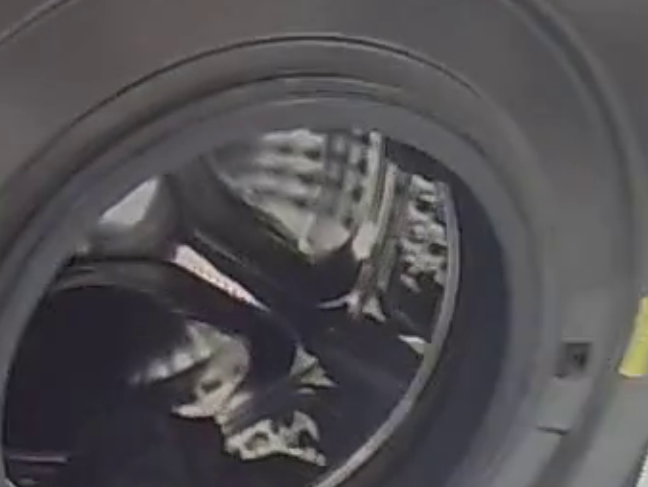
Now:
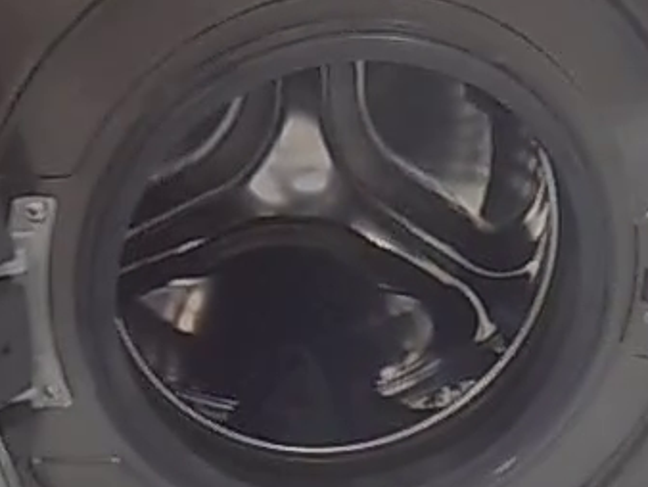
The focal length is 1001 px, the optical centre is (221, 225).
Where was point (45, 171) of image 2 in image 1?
out of view
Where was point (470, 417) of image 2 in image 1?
out of view
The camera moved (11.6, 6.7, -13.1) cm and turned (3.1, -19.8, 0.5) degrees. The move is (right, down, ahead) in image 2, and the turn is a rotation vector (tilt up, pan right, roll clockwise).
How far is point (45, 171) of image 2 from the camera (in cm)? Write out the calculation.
Same point in image 1: out of view, so can't triangulate
Estimated depth ≈ 55.2 cm
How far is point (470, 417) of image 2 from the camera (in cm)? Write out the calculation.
Same point in image 1: out of view, so can't triangulate
Estimated depth ≈ 66.2 cm
